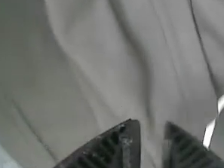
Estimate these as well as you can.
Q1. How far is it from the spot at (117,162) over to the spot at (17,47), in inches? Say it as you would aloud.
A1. Four inches

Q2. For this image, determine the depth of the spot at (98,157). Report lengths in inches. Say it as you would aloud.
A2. Four inches

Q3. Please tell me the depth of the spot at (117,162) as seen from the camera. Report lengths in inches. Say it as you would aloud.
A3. Four inches

